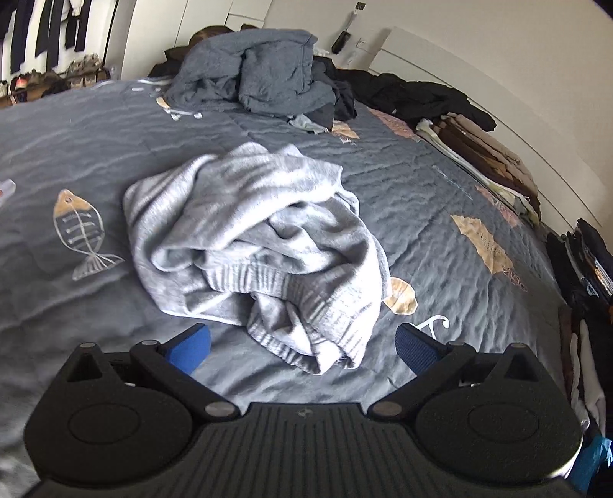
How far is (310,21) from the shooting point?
1.62 meters

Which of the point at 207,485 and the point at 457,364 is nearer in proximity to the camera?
the point at 207,485

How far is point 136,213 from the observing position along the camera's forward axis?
9.56 inches

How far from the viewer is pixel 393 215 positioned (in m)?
0.49

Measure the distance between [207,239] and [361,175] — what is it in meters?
0.43

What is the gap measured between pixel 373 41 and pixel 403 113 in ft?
2.80

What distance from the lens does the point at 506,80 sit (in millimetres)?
1065

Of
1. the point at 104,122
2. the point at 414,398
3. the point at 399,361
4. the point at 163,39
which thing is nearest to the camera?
the point at 414,398

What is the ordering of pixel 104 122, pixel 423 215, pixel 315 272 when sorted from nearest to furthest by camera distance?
1. pixel 315 272
2. pixel 104 122
3. pixel 423 215

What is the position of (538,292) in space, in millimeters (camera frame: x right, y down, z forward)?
(626, 92, 563)

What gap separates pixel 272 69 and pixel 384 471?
625 millimetres

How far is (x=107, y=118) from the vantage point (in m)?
0.38

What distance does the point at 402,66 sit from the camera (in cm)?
136.8

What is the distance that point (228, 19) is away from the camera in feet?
5.18

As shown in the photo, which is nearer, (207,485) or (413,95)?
(207,485)

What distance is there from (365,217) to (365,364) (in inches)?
9.83

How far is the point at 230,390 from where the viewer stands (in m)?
0.20

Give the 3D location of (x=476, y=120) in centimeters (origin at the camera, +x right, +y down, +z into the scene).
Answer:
(78.2, -62.1, 100.3)

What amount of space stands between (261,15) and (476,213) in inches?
92.01

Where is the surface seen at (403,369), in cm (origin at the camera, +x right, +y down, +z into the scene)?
(10.7, 11.9, 27.5)

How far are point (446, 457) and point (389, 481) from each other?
12 mm

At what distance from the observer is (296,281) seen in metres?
0.23

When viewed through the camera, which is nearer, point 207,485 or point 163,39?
point 207,485
